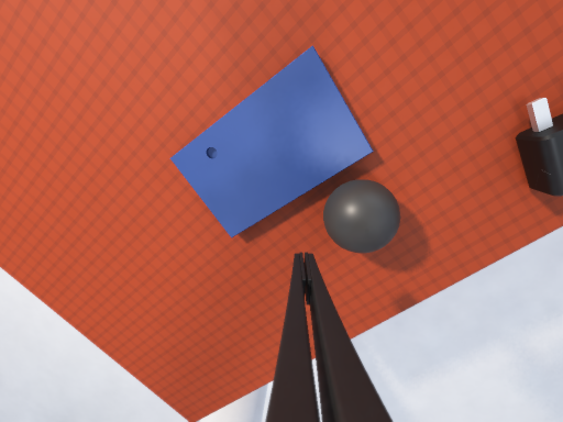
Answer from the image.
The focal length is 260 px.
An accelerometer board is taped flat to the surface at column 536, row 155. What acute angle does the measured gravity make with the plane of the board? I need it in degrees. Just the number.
2

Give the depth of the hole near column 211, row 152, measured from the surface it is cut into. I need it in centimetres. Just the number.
0.3

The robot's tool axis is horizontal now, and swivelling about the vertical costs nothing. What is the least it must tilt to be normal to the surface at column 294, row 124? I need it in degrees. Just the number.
90

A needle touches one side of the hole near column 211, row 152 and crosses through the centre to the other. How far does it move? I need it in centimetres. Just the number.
0.7

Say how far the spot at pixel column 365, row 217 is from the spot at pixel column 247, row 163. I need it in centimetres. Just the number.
7.7

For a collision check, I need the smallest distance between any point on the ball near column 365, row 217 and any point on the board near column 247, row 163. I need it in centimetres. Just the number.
0.7

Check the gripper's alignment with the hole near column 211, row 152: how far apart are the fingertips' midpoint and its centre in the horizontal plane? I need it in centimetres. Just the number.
7.1

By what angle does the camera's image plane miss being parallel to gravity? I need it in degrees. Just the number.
69

